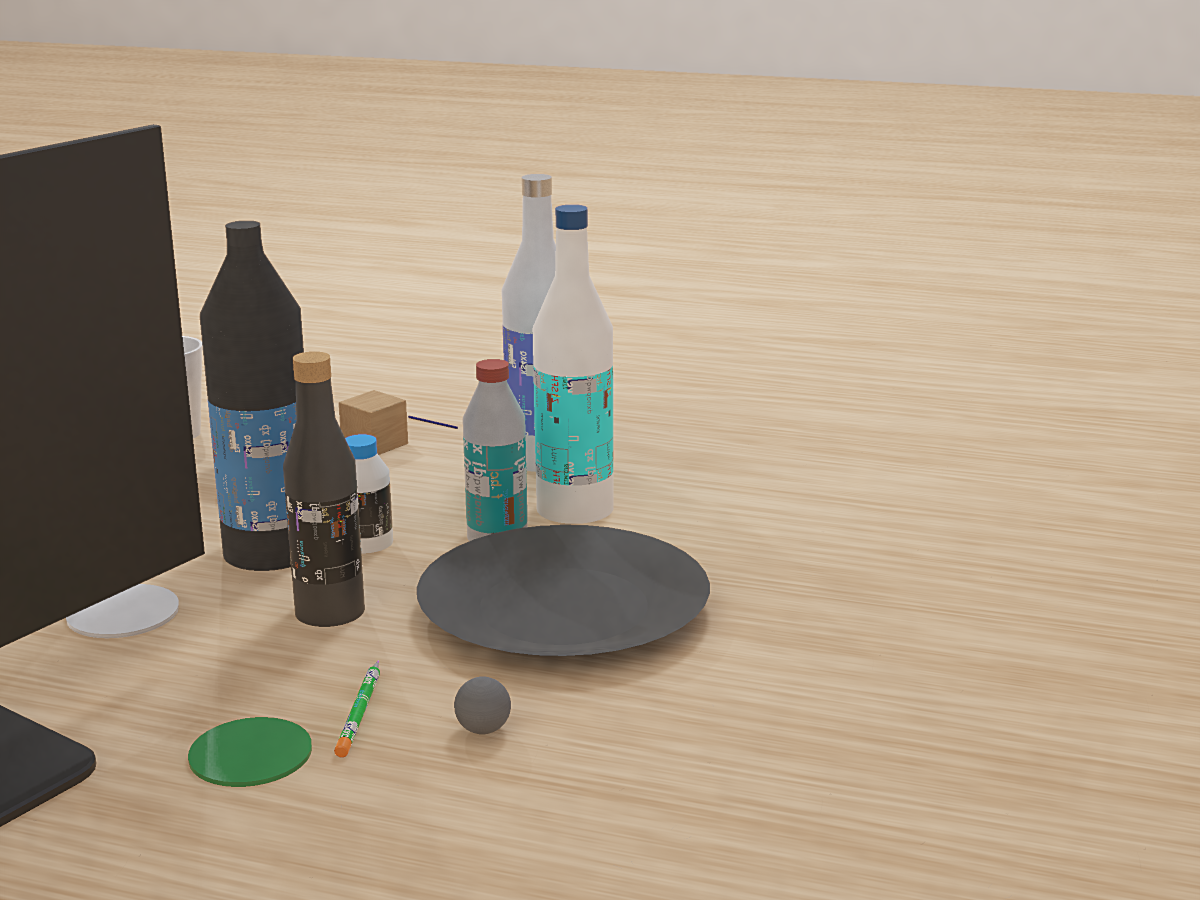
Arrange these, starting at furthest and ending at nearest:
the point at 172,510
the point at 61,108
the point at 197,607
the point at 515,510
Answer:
the point at 61,108
the point at 515,510
the point at 197,607
the point at 172,510

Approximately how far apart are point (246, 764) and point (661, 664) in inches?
13.47

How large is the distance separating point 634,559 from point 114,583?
0.462 m

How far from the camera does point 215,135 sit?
11.216ft

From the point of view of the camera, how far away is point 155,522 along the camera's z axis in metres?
1.308

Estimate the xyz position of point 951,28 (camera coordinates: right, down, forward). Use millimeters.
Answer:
(821, -984, 3901)

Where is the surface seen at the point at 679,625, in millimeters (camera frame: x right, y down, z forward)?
(65, 144, 1368)

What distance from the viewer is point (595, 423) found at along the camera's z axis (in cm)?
158.1

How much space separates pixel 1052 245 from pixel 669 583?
53.03 inches

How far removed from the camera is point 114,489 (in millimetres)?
1268

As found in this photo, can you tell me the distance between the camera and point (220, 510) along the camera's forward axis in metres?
1.521

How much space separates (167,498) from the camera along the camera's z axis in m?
1.313

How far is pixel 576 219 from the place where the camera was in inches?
60.09

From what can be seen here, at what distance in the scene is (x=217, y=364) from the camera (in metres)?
1.454

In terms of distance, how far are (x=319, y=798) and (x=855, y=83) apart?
10.203 ft

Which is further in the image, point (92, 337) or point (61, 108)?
point (61, 108)
